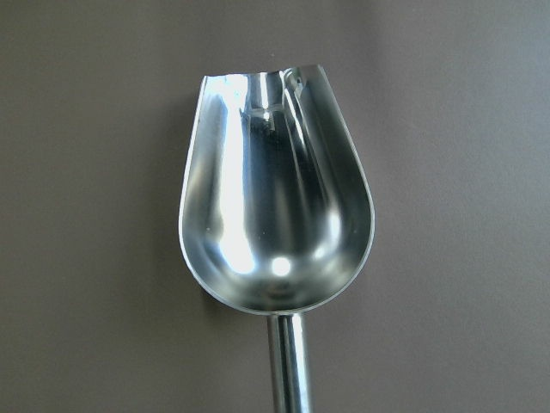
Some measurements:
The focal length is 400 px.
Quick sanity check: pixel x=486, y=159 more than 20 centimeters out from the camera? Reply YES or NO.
YES
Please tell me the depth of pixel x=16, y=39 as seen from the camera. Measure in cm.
26.4 centimeters
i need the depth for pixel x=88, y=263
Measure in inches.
9.6 inches
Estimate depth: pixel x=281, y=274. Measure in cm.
21.0 centimeters
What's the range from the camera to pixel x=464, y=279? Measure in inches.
9.2 inches
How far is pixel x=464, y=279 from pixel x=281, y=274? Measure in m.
0.110 meters
